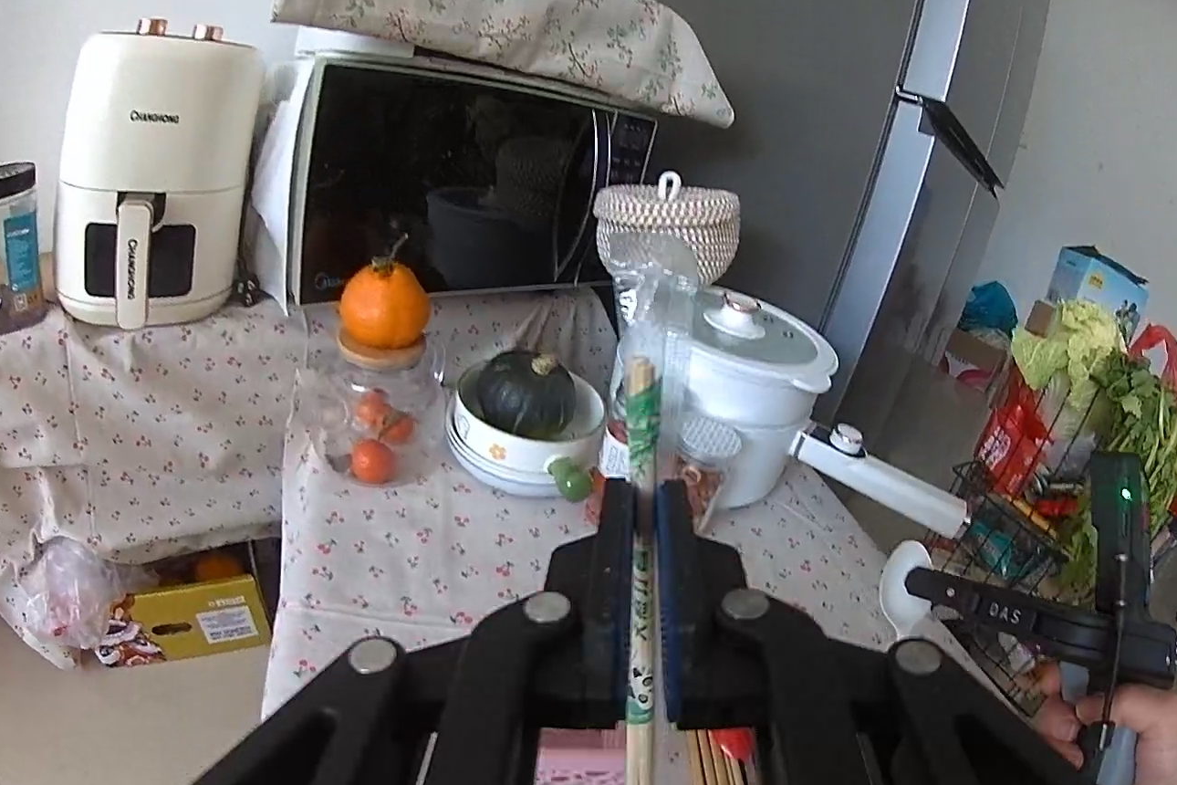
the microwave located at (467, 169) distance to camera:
56 centimeters
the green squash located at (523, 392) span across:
10 centimeters
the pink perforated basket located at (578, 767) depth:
22 centimeters
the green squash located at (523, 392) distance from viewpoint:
51 centimeters
